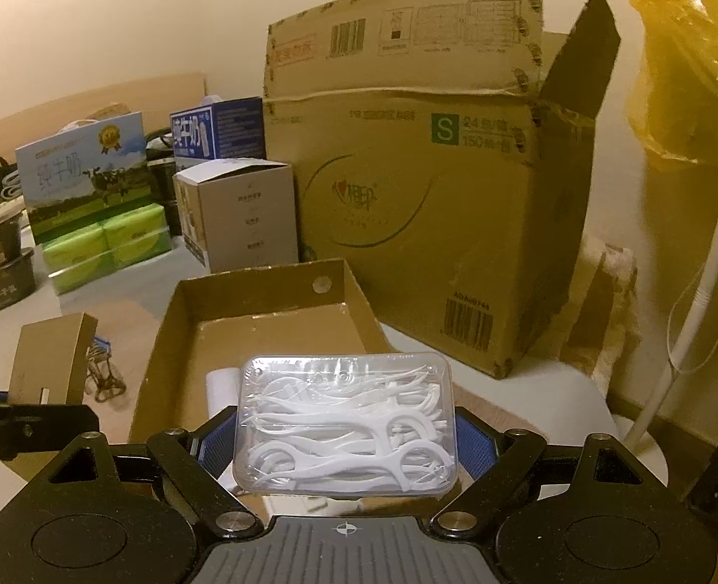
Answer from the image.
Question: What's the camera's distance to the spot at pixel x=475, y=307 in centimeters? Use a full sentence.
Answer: The camera sees the spot at pixel x=475, y=307 at a depth of 36.1 cm.

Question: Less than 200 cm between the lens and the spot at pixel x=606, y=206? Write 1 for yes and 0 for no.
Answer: 1

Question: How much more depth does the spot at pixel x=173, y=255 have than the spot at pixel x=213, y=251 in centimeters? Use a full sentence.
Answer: From the viewpoint, the spot at pixel x=173, y=255 is farther than the spot at pixel x=213, y=251 by approximately 22.5 cm.

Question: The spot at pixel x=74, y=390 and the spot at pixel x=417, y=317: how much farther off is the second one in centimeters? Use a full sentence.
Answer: The offset in depth of the spot at pixel x=417, y=317 relative to the spot at pixel x=74, y=390 is 29.9 cm.

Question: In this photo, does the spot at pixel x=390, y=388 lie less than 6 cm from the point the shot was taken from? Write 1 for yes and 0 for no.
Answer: 0

